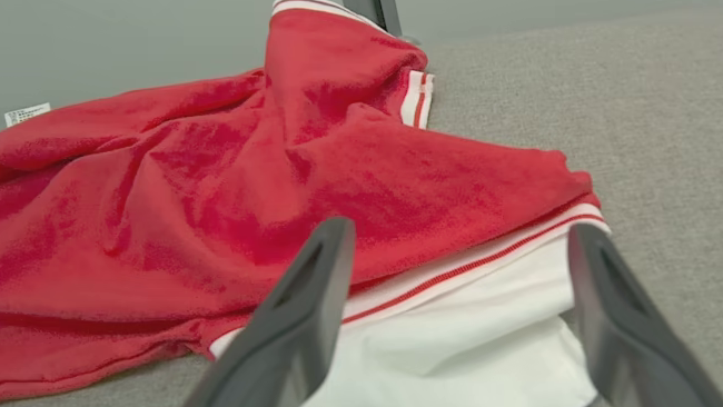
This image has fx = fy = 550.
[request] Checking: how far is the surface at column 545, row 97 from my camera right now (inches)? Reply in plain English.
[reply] The surface at column 545, row 97 sits about 12.0 inches away.
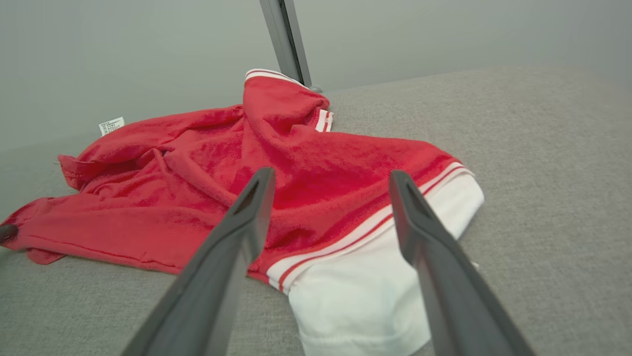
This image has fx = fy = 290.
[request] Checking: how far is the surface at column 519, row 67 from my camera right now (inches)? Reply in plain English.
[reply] The surface at column 519, row 67 sits about 14.0 inches away.
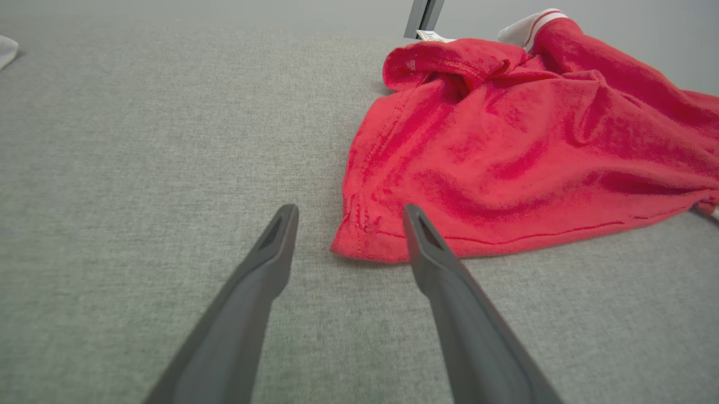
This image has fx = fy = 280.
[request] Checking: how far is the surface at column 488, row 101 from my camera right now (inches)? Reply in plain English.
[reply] The surface at column 488, row 101 sits about 8.2 inches away.
